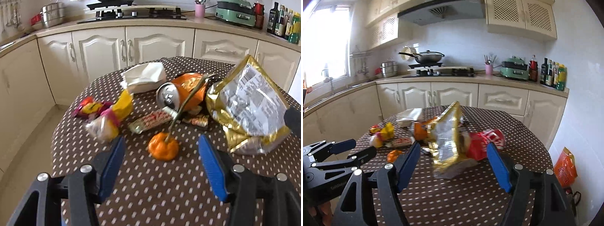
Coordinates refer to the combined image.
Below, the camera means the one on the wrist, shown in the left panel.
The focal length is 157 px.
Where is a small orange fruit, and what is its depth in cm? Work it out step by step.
Pixel: (163, 148)
Opposite edges: (151, 138), (176, 156)
Apparent size = √((176 − 151)² + (156 − 138)²) = 31 px
True size ≈ 4.2 cm
Distance = focal length × true size / apparent size = 157 × 4.2 / 31 = 21.3 cm
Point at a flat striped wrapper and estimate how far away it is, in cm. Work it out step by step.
Pixel: (149, 122)
Opposite edges: (129, 130), (167, 113)
Apparent size = √((167 − 129)² + (130 − 113)²) = 42 px
True size ≈ 6.8 cm
Distance = focal length × true size / apparent size = 157 × 6.8 / 42 = 25.4 cm
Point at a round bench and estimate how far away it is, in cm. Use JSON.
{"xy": [160, 195], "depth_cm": 15.4}
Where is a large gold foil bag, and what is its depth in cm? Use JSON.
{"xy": [246, 106], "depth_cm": 19.4}
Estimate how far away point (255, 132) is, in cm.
17.4
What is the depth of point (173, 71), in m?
0.41
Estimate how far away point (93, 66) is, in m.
1.02
